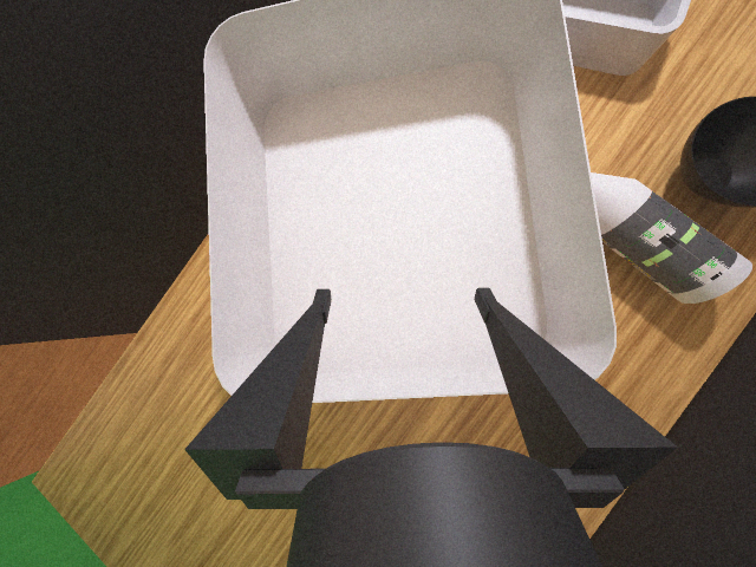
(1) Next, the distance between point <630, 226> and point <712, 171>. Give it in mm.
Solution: 148
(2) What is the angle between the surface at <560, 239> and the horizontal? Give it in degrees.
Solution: 90
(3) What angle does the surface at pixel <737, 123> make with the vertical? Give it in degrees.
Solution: 34
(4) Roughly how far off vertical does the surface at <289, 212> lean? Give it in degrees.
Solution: 90
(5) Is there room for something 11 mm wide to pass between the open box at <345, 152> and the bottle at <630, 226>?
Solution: yes
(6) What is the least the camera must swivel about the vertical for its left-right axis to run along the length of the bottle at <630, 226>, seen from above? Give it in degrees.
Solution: 43
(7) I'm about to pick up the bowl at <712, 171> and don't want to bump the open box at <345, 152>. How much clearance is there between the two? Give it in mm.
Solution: 130
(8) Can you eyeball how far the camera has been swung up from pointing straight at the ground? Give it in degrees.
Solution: 9
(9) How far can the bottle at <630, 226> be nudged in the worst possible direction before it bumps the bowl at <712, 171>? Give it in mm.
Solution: 29
